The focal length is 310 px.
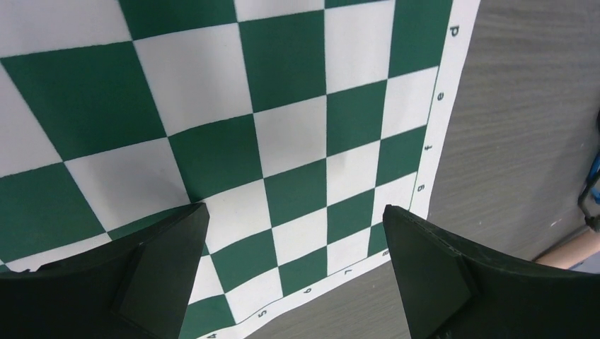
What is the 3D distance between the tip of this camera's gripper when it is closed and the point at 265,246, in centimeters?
5.1

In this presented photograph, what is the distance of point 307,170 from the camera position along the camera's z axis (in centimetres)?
16.8

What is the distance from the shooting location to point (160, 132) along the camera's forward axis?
0.398 ft

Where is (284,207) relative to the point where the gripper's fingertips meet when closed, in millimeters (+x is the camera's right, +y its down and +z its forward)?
(-6, 4, 27)

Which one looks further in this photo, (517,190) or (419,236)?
(517,190)

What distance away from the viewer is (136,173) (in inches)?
4.97

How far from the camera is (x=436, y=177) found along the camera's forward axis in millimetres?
234

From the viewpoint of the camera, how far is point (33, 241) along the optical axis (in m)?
0.12

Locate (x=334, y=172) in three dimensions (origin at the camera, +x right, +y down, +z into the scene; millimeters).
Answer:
(20, 2, 179)

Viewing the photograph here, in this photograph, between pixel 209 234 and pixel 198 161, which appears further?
pixel 209 234

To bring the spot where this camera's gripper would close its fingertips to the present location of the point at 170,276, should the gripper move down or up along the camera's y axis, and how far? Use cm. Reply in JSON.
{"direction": "down", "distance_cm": 1.8}

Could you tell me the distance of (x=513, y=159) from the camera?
27.7 cm

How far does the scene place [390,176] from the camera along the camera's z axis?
0.21 metres

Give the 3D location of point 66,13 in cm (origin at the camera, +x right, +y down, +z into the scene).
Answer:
(-7.0, -4.7, 9.1)

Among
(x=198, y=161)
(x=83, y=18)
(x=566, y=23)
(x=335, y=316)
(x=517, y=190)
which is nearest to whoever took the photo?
(x=83, y=18)

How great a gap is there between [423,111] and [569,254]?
0.51 meters

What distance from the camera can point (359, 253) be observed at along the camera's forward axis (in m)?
0.24

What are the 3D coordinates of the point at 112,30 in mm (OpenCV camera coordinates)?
(-60, -45, 97)

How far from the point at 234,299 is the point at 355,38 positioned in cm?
17.1

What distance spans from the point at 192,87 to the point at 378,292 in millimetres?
263

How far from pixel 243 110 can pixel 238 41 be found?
0.094ft

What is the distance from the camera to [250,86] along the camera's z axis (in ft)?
0.42

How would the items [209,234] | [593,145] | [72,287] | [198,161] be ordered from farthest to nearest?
[593,145] > [209,234] > [198,161] > [72,287]

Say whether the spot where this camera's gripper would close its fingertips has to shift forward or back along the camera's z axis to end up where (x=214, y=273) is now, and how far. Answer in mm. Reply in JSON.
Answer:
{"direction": "forward", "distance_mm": 29}

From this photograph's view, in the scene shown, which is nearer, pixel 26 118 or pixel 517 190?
pixel 26 118

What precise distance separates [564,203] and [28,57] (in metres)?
0.56

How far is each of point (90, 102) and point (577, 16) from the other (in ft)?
0.95
